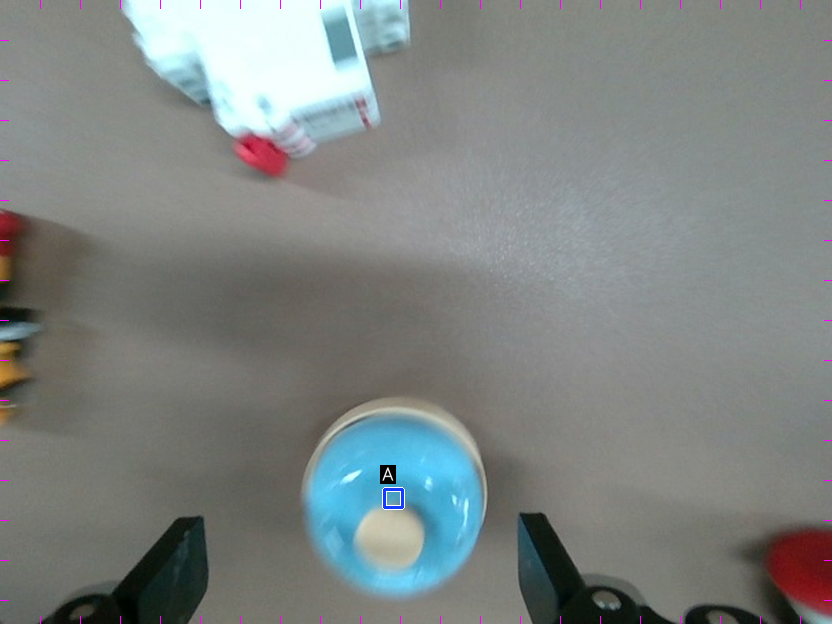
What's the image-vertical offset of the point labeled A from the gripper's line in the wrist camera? 1.1 cm up in the tool frame.
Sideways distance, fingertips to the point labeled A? Should be 1.0 cm to the right.
